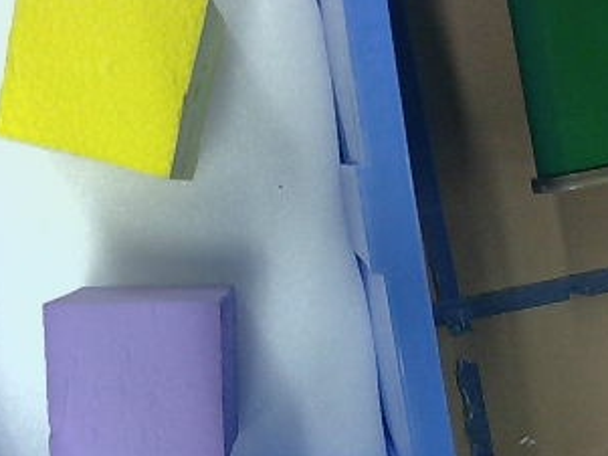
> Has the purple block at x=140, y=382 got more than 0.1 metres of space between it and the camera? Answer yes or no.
yes
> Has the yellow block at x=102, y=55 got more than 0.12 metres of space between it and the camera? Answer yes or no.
yes
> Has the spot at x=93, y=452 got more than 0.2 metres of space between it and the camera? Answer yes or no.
yes
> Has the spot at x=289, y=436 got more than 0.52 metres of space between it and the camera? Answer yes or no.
no
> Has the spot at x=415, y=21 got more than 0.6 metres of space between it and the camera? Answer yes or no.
no
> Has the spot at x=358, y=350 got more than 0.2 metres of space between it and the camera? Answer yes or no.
yes
